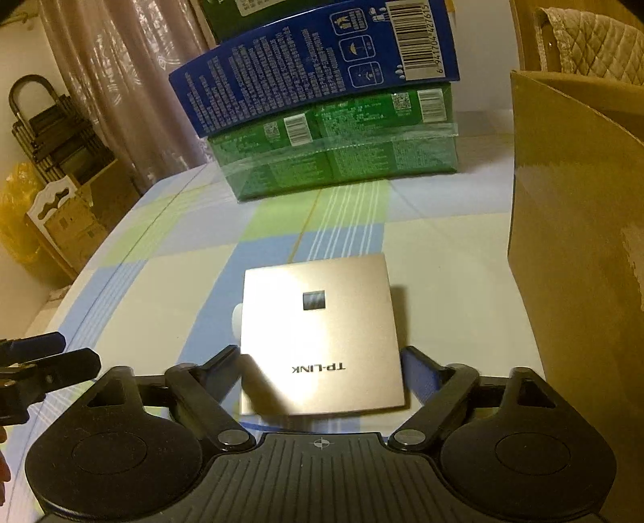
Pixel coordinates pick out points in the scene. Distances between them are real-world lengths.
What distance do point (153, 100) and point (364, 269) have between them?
1.607 metres

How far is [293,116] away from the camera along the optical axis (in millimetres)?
264

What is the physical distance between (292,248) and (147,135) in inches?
62.23

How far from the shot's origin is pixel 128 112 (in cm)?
120.4

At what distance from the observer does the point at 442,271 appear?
0.197 m

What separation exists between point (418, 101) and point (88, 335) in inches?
17.15

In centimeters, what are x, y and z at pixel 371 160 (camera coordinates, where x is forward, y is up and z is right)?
(28.2, 11.8, 5.0)

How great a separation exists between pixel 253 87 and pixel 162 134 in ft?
4.702

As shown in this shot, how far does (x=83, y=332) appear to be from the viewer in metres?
0.285

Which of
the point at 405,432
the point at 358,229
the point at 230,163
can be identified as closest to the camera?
the point at 405,432

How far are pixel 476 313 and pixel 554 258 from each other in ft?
0.223

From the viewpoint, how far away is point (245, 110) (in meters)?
0.264

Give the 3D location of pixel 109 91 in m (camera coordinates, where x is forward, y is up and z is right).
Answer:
(1.105, 1.023, -1.160)

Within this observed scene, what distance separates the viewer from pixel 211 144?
0.991ft

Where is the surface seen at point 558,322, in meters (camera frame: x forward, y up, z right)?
(0.106, -0.020, 0.109)

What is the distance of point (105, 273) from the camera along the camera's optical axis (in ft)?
1.211

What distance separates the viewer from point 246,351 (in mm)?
139

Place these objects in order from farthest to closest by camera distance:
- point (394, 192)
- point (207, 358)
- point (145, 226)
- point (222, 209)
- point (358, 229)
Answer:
1. point (145, 226)
2. point (222, 209)
3. point (394, 192)
4. point (358, 229)
5. point (207, 358)

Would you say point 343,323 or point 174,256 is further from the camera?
point 174,256

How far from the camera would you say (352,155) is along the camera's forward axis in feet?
0.929

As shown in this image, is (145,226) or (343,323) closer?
(343,323)

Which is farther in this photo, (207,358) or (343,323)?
(207,358)

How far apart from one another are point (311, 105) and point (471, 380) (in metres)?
0.269
